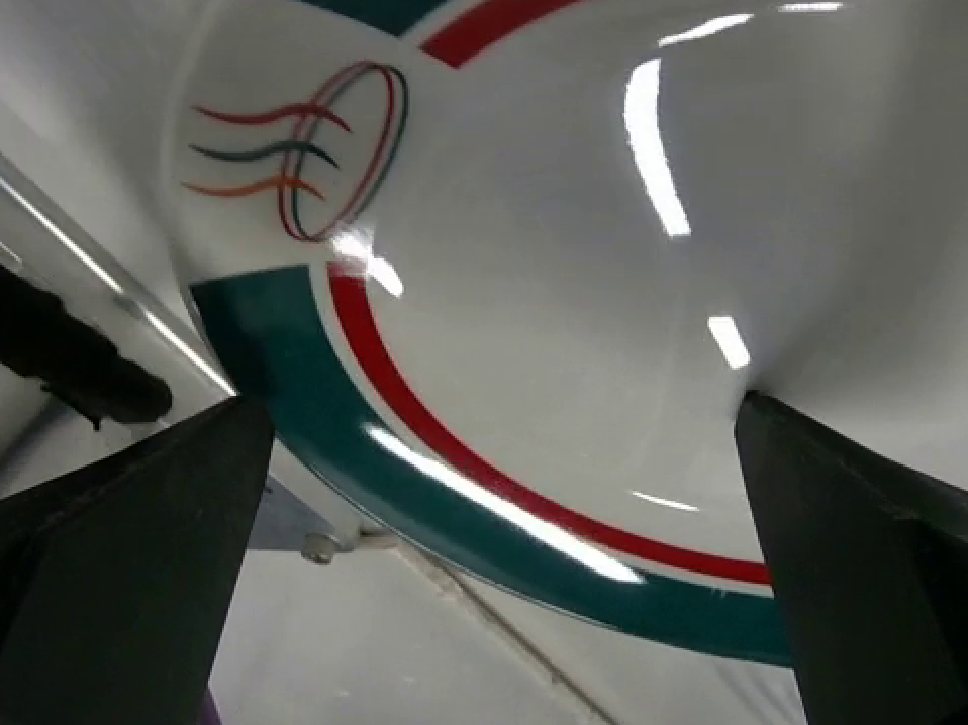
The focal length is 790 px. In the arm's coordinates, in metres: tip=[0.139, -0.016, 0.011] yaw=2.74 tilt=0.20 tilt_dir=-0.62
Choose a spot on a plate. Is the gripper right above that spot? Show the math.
Plate: pixel (578, 132)
Where the gripper would land: (513, 355)
Gap right in the picture ≈ 0.012 m
Gap up in the picture ≈ 0.057 m
Picture right, in the arm's axes = (cos(yaw), sin(yaw)) = (cos(2.74), sin(2.74)) = (-0.920, 0.391)
Picture up, in the arm's axes = (-sin(yaw), cos(yaw)) = (-0.391, -0.920)
Move = gap right * picture right + gap up * picture up = 0.012 * (-0.920, 0.391) + 0.057 * (-0.391, -0.920) = (-0.033, -0.048) m
Goal = tip + move = (0.139, -0.016) + (-0.033, -0.048) = (0.106, -0.064) m
Length of the move = sqrt((-0.033)^2 + (-0.048)^2) = 0.058 m
Lined up (within 0.02 m)? 0.058 >= 0.02, so no
